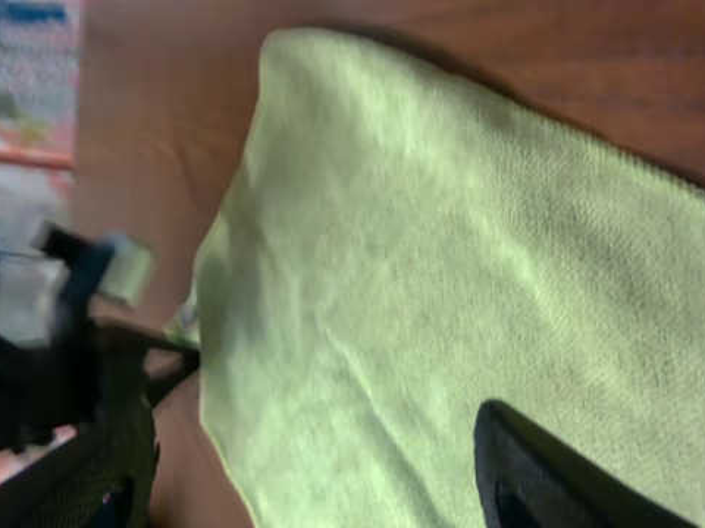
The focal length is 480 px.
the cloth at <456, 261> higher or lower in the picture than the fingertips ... Higher
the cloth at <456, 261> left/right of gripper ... Right
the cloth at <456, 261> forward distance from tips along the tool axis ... 10.6 cm
